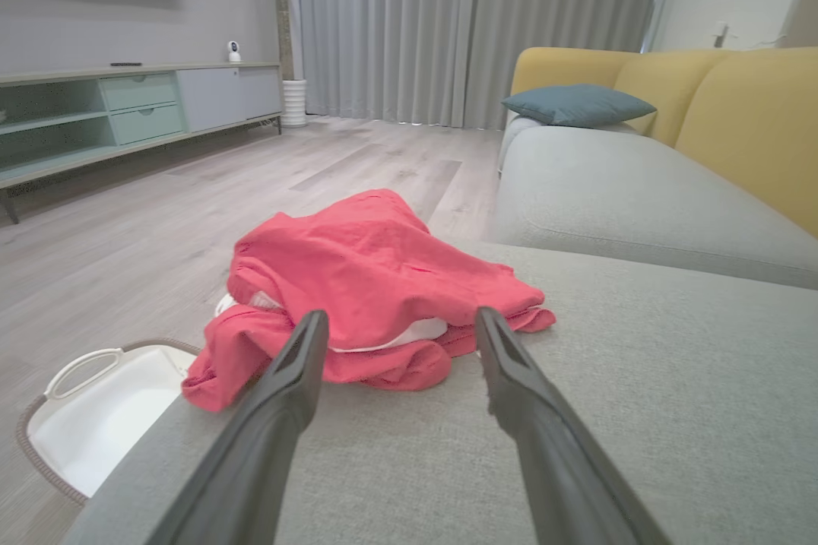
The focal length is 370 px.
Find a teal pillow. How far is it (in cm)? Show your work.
Location: (583, 105)
Edge pixels: (505, 105), (652, 105)
Apparent size = 652 - 505 = 147 px
Physical size ≈ 61.6 cm
Distance from the camera = focal length * physical size / apparent size = 370 * 61.6 / 147 = 155.0 cm
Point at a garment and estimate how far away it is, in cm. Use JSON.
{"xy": [350, 261], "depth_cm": 24.7}
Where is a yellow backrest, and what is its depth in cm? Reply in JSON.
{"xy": [785, 116], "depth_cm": 82.2}
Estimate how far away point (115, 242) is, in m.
1.255
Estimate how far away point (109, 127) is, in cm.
163.9
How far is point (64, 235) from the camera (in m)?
1.287
